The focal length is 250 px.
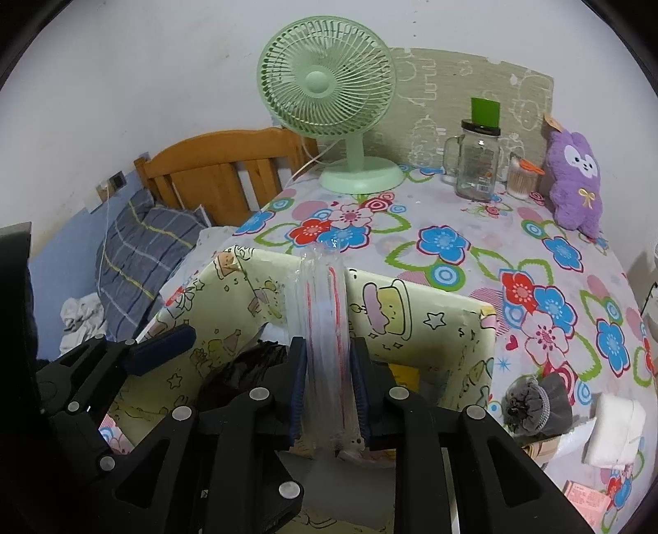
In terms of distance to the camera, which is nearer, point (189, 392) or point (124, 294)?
point (189, 392)

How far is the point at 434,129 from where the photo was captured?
0.445m

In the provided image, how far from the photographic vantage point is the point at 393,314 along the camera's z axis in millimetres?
153

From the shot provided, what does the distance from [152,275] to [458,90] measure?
978mm

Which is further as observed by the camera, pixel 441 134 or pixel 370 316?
pixel 441 134

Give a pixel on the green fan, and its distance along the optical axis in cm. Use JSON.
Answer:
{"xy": [329, 95], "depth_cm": 28.9}

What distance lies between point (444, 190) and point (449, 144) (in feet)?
0.443

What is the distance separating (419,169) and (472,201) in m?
0.165

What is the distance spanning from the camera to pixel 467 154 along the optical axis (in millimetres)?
340

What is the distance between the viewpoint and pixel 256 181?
0.716 meters

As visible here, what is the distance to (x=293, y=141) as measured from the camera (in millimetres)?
560

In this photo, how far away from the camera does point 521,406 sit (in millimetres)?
137

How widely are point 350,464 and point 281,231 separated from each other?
331mm

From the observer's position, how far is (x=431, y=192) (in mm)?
418

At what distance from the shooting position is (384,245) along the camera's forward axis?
1.070 ft

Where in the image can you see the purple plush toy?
[576, 177]

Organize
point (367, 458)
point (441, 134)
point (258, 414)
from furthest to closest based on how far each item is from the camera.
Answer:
point (441, 134) > point (367, 458) > point (258, 414)

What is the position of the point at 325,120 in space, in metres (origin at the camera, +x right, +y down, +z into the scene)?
(-0.001, -0.245, 0.329)

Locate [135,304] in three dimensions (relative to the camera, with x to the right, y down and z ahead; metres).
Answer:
(-0.622, 0.075, 0.652)
